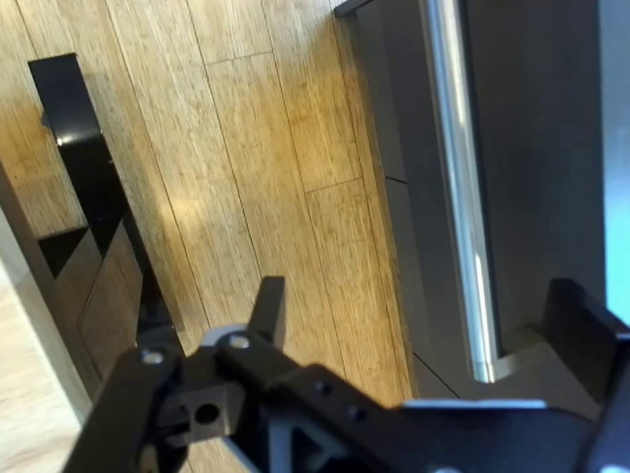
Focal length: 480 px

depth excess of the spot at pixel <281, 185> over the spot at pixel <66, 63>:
26.8cm
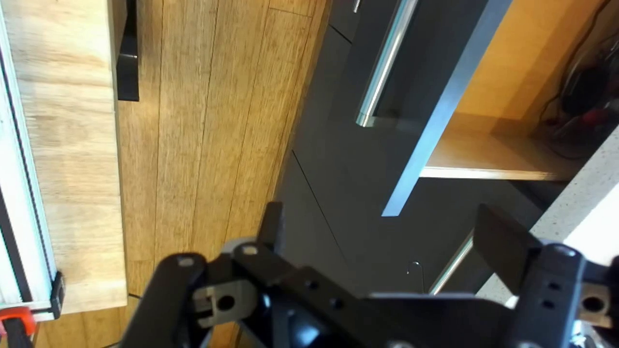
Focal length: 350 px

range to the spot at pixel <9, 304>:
40.8cm
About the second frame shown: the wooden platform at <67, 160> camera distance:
34.0cm
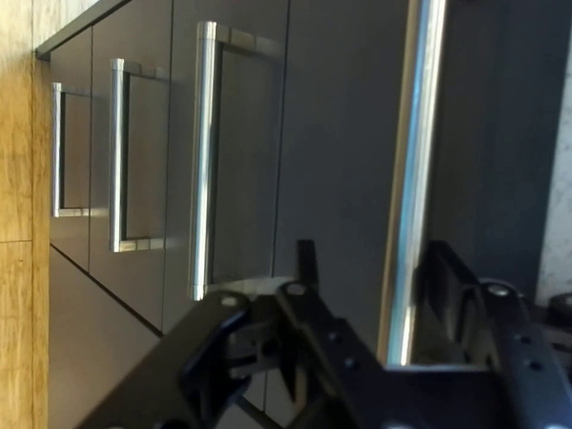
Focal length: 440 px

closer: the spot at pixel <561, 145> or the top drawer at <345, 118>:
the spot at pixel <561, 145>
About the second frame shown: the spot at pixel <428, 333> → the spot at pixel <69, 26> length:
32.2cm
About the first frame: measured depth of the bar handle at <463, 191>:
20.3cm
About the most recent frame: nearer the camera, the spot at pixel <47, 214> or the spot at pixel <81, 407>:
the spot at pixel <81, 407>
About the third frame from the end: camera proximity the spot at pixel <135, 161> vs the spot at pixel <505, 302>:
the spot at pixel <505, 302>
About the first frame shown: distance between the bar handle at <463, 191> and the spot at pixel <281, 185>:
83.3cm
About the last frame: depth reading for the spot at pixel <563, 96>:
13.2cm
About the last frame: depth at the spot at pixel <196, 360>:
9.4cm
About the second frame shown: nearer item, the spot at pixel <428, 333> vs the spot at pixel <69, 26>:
the spot at pixel <428, 333>
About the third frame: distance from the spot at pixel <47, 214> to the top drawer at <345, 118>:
78.2cm
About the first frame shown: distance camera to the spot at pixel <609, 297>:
17.3cm
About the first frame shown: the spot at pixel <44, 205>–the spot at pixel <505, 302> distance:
90.2cm
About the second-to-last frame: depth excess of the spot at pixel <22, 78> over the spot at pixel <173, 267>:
18.1cm
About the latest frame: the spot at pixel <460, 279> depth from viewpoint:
13.3cm
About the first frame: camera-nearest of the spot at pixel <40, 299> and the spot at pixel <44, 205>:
the spot at pixel <40, 299>
